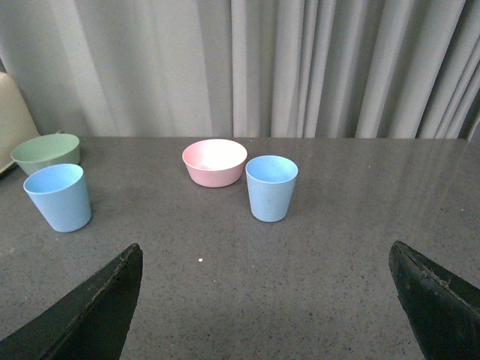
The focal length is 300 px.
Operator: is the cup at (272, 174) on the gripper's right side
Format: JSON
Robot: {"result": true}
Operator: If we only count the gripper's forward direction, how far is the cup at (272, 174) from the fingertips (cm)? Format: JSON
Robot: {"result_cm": 35.4}
